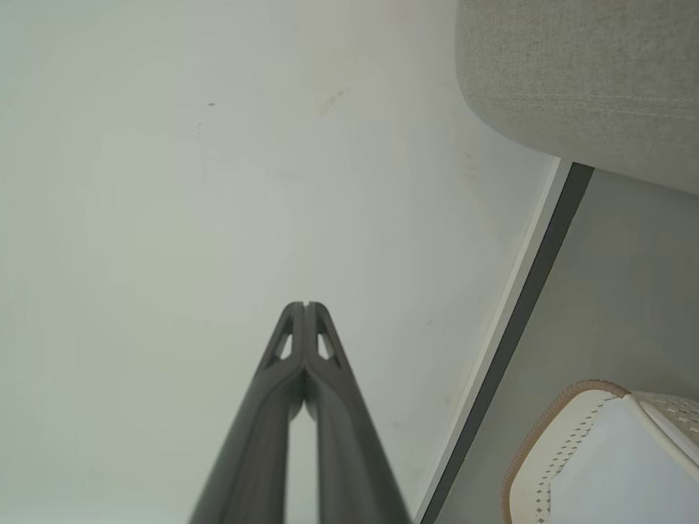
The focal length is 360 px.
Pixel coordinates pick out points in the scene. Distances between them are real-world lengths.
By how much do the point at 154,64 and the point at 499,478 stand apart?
97.9cm

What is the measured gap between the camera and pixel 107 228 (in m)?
0.517

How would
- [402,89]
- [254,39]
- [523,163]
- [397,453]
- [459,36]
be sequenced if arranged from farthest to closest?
[397,453], [523,163], [402,89], [254,39], [459,36]

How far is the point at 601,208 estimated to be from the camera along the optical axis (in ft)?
1.989

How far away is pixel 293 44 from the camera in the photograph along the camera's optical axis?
478mm

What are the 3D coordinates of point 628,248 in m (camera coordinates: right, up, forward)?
(0.407, 0.019, 0.555)

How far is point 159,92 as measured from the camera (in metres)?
0.465

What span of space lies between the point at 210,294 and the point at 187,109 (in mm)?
292

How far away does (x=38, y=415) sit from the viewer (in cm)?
62.4

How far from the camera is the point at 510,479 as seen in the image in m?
0.515

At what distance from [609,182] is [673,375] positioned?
29.8 centimetres

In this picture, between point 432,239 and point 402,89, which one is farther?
point 432,239

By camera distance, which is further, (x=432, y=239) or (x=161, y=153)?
(x=432, y=239)

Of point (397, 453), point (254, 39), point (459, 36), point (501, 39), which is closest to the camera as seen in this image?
point (501, 39)

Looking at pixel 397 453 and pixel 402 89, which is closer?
pixel 402 89

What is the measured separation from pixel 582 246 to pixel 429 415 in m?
0.468

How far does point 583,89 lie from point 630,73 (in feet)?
0.118

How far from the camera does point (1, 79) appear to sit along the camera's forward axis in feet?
1.356

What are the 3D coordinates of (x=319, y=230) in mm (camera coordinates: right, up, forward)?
(-53, 52, 587)

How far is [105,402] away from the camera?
0.644 metres

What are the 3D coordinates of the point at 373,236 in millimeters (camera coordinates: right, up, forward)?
(38, 42, 610)

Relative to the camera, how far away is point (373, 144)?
55.0 centimetres

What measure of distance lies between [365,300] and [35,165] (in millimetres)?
558
